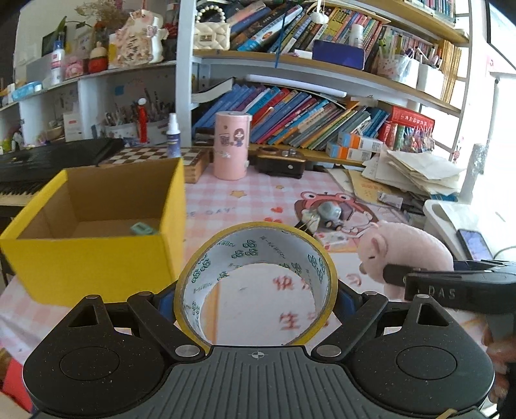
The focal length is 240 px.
Between the claim that the toy car is further left than the pink cylinder located at (232, 150) and the claim that the pink cylinder located at (232, 150) is further left than the toy car, which is mistaken, the second claim or the first claim?
the first claim
If you stuck a marker halfway between the pink cylinder located at (232, 150) and the toy car, which side of the marker would the toy car be on, left or right?
right
